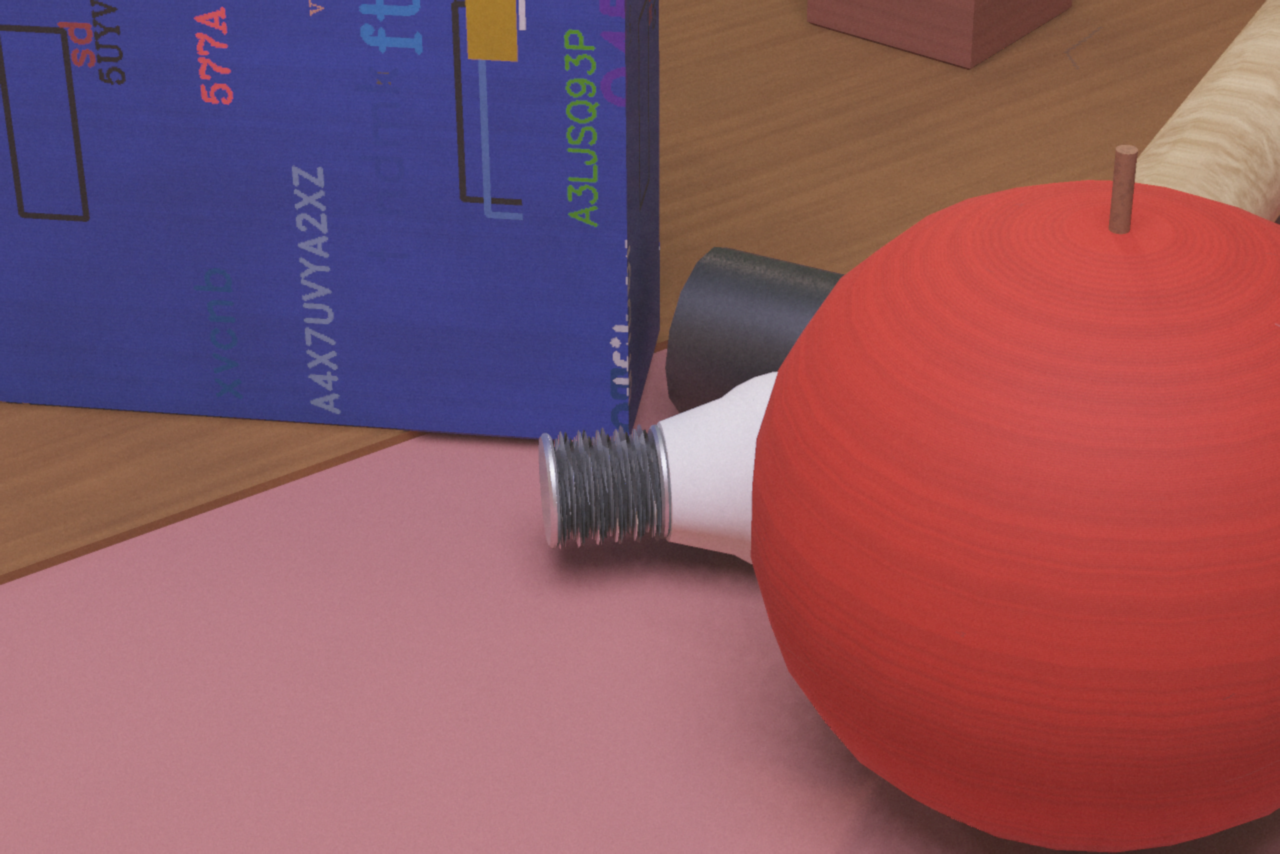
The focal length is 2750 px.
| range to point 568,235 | 40.5 cm |
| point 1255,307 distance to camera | 30.8 cm |
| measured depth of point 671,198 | 49.5 cm |
